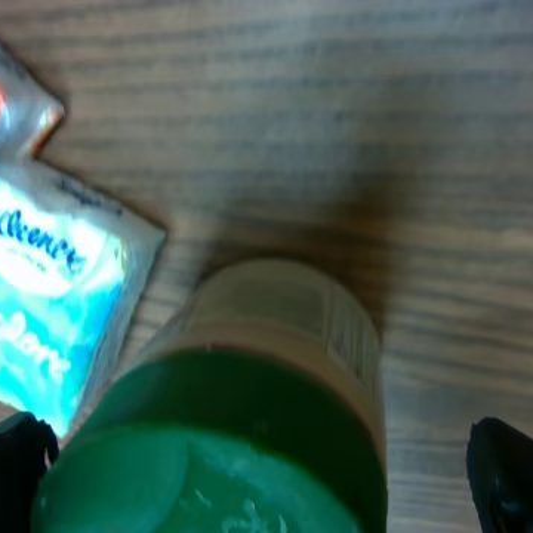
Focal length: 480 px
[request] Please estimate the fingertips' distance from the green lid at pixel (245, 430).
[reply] approx 2.3cm
